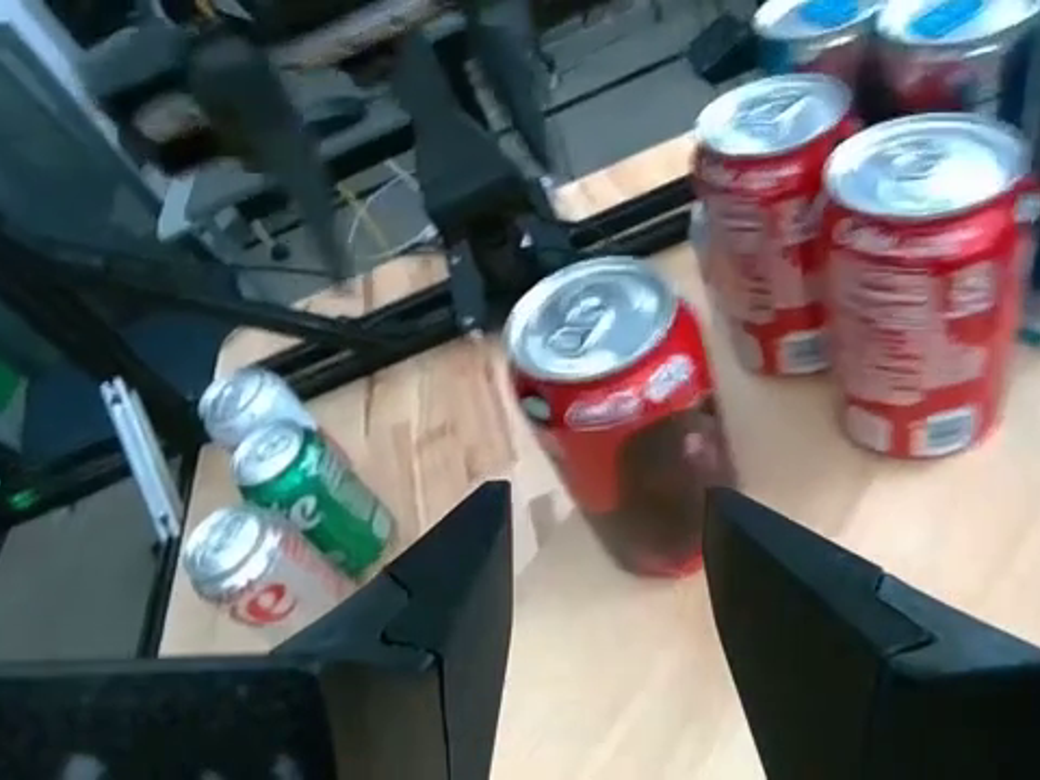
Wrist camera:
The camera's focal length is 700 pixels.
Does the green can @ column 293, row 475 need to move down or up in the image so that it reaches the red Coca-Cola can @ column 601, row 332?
Up.
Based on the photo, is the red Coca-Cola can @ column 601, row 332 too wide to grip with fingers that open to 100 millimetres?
No.
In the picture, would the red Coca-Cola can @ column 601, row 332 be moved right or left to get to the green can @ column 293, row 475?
Left.
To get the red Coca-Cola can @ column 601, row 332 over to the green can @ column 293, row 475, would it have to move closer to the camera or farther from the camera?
Farther.
